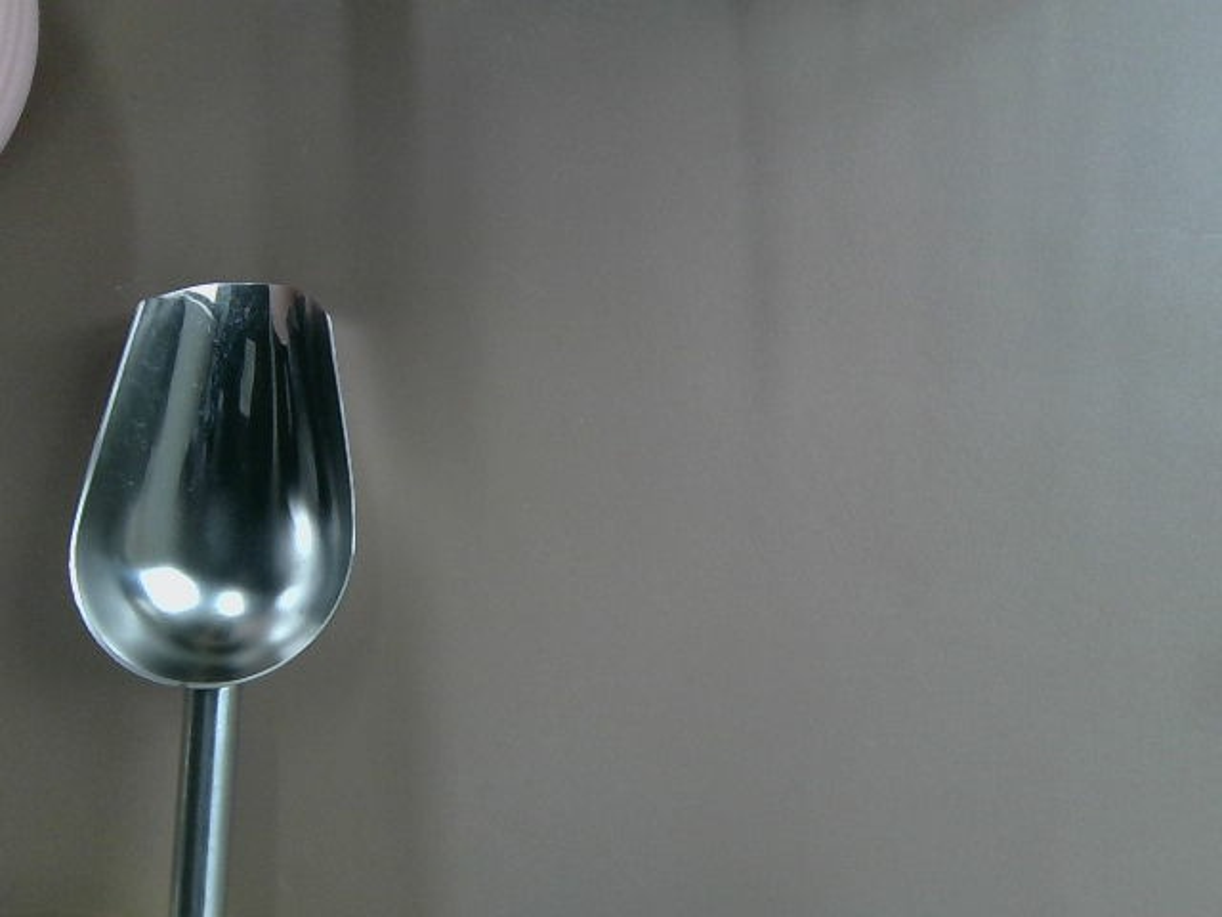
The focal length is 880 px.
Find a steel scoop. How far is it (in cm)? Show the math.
Location: (212, 499)
Opposite edges: (69, 561), (324, 625)
Span in pixels = sqrt((324 - 69)^2 + (625 - 561)^2) = 263 px
Real span: about 9.1 cm
Distance = focal length * real span / span in pixels = 880 * 9.1 / 263 = 30.4 cm
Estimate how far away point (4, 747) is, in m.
0.35
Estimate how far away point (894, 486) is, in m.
0.37
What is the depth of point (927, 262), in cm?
36.5
